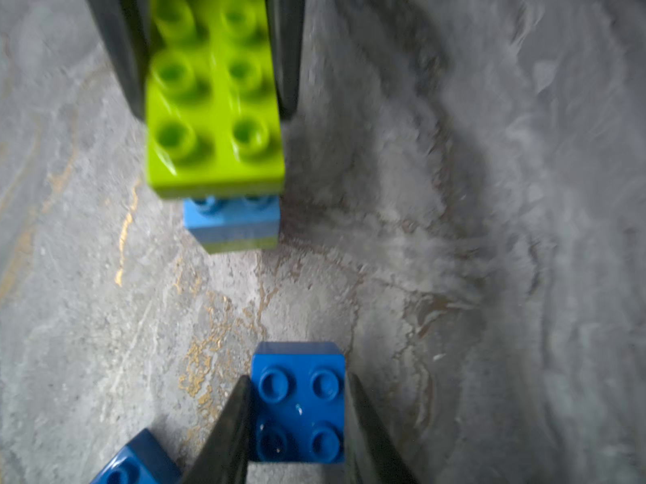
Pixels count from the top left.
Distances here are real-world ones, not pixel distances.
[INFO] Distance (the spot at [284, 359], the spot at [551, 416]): 0.181 m
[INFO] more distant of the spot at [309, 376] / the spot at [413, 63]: the spot at [413, 63]
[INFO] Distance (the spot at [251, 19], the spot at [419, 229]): 0.150 m
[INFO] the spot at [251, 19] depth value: 0.074 m
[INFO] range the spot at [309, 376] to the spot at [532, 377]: 0.163 m
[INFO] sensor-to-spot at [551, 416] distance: 0.176 m
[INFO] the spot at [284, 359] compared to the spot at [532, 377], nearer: the spot at [284, 359]
